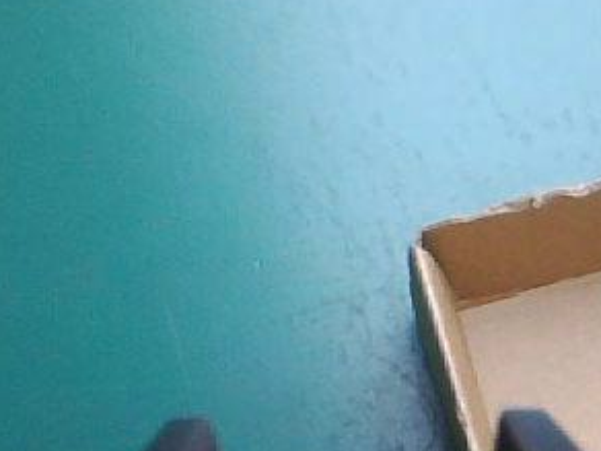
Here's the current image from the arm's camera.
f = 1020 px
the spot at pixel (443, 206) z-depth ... 40.1 cm
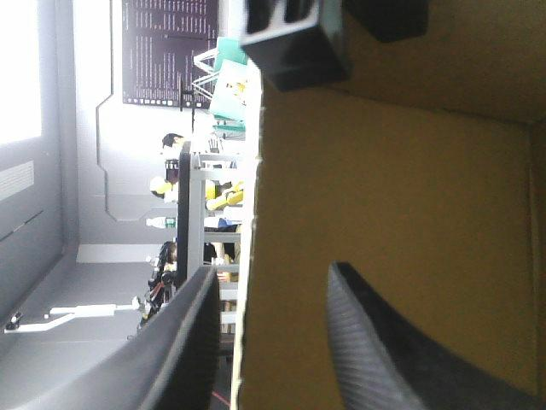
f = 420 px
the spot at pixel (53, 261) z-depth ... 467.7 cm
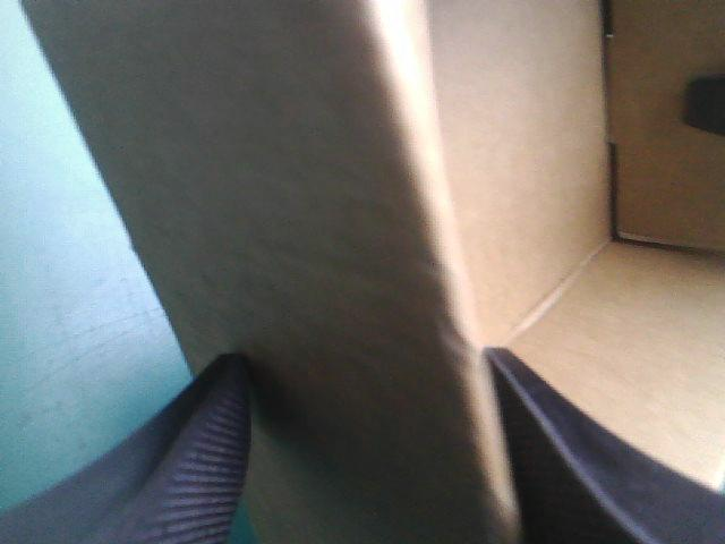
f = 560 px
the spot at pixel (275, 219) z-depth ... 9.2 cm
